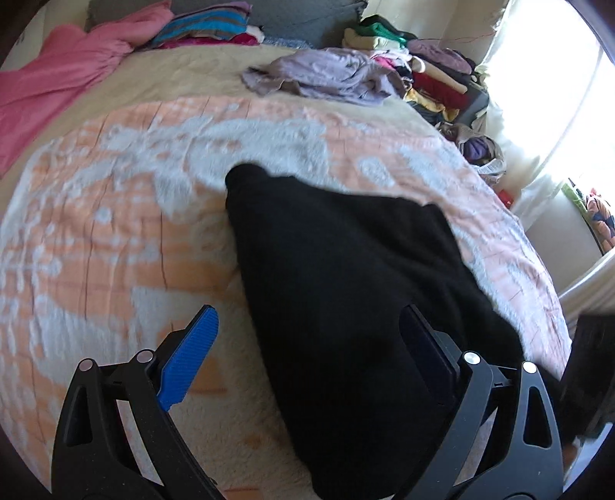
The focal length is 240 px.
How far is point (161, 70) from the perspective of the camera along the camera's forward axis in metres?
0.490

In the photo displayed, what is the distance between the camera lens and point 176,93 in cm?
38.0

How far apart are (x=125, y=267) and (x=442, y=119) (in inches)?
71.63

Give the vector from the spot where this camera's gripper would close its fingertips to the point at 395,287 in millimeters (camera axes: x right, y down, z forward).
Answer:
(56, -8, 10)

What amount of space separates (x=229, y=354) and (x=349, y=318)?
0.084 metres

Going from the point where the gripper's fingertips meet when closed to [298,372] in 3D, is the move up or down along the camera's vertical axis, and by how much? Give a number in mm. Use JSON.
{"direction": "down", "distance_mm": 30}

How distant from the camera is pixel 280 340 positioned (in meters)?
0.119

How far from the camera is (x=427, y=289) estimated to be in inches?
5.85

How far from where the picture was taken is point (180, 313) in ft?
0.482

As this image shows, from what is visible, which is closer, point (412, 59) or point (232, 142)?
point (232, 142)

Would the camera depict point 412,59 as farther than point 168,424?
Yes

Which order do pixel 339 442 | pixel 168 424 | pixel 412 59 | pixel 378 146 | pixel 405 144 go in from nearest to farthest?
pixel 168 424 < pixel 339 442 < pixel 378 146 < pixel 405 144 < pixel 412 59

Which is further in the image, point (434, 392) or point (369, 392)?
point (369, 392)

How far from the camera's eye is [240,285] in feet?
0.566

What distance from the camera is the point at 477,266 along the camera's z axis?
26.0 cm

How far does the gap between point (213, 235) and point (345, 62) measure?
2.213 ft

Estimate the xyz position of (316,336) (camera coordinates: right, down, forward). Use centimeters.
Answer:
(0.5, 4.6, 11.4)

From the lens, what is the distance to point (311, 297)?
4.94 inches

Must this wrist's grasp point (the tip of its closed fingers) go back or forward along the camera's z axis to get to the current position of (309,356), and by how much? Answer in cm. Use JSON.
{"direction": "back", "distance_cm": 2.0}

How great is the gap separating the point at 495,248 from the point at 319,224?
0.334 meters

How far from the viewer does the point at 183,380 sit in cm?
7.0

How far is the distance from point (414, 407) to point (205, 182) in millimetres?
257

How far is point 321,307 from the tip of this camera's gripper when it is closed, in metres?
0.011

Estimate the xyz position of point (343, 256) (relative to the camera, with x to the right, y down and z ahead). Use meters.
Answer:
(0.023, 0.007, 0.147)

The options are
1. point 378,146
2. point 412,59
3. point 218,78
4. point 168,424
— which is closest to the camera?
point 168,424

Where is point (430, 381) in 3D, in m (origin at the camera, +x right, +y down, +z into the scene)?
(0.048, 0.053, 0.072)

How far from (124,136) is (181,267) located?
0.839 feet
